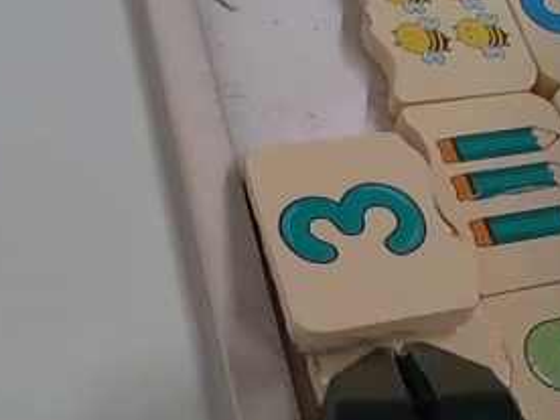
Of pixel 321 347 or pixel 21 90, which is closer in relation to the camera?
pixel 321 347

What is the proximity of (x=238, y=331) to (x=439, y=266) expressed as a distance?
31mm

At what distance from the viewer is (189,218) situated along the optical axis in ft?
0.407

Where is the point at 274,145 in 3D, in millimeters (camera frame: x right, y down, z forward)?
(-1, -10, 128)

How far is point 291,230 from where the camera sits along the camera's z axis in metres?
0.117

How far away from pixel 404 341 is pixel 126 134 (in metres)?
0.055

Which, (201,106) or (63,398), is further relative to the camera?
(201,106)

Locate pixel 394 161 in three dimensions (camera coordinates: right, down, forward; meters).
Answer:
(0.018, -0.008, 0.128)

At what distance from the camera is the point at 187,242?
4.80 inches

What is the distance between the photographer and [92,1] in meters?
0.146

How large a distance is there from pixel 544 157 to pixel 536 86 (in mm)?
16

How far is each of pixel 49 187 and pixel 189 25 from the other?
0.039 m

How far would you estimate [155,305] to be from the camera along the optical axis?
0.381ft

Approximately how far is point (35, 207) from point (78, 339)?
0.023 m

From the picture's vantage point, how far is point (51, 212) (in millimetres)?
123

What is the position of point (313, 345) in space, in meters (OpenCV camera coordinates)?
(0.005, 0.019, 0.111)

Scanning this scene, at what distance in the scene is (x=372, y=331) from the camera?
0.111 meters

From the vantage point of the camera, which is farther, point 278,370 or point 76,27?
point 76,27

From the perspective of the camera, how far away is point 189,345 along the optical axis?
4.45 inches

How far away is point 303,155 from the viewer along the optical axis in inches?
5.00

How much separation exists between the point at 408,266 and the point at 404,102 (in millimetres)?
33
